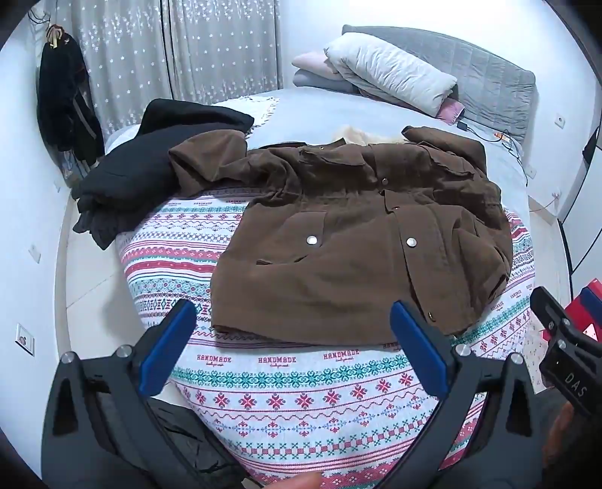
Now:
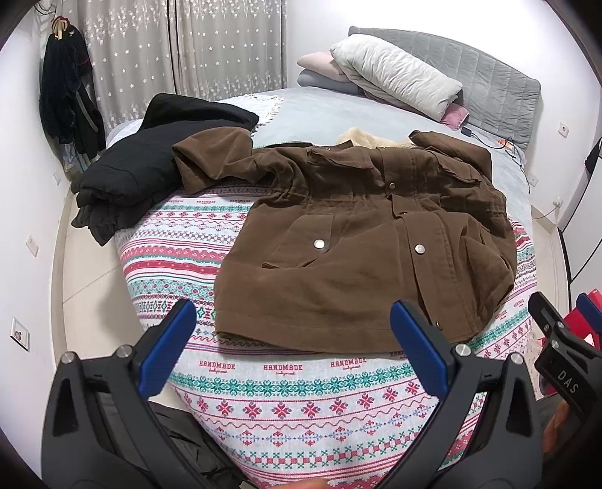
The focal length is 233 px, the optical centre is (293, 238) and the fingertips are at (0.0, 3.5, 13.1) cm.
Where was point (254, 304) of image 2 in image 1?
[248, 299]
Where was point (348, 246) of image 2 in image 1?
[340, 241]
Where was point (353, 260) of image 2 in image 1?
[345, 254]
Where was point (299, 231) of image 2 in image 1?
[292, 228]
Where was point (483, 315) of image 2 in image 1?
[476, 305]
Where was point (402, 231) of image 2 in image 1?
[394, 225]
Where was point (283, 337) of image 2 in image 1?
[277, 331]
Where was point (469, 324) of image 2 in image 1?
[463, 315]
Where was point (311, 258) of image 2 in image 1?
[304, 253]
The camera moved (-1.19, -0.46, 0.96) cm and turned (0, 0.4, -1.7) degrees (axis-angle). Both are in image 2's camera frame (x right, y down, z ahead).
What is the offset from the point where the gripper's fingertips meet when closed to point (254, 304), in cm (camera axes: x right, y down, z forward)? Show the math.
Same point in image 1: (248, 299)
Lens distortion: small
Corrected for the turn = (248, 299) rotated by (0, -0.4, 1.7) degrees = (245, 298)
Parallax in x = 245 - 254 = -9 px, too small to triangulate
Depth by eye ≈ 24.2 cm
Right of the camera ≈ -4.2 cm
Down from the camera ≈ 7.1 cm
From the fingertips = (right, down, depth) - fingertips = (-4.2, 7.1, 24.2) - (0.0, 3.5, 13.1) = (-4.2, 3.6, 11.1) cm
Between the fingers? no
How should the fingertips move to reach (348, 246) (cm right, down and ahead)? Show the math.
Same point in image 1: (340, 241)
Lens distortion: small
Corrected for the turn = (340, 241) rotated by (0, -0.4, 1.7) degrees = (338, 242)
Parallax in x = 338 - 348 = -10 px
Pixels from centre = 338 - 293 = 45 px
Depth = (focal length * move right - pixels from centre * move ahead) / parallax = (233 * (-1.19) - 45 * 0.96) / (-10) = (-277.27 - 43.2) / (-10) = -320.47 / (-10) = 32.0 cm
Right of the camera = (x - centre x) * depth / focal length = (348 - 293) * 32.0 / 233 = 7.6 cm
Down from the camera = (y - centre y) * depth / focal length = (246 - 238) * 32.0 / 233 = 1.1 cm
From the fingertips = (right, down, depth) - fingertips = (7.6, 1.1, 32.0) - (0.0, 3.5, 13.1) = (7.6, -2.4, 18.9) cm
Between the fingers? no
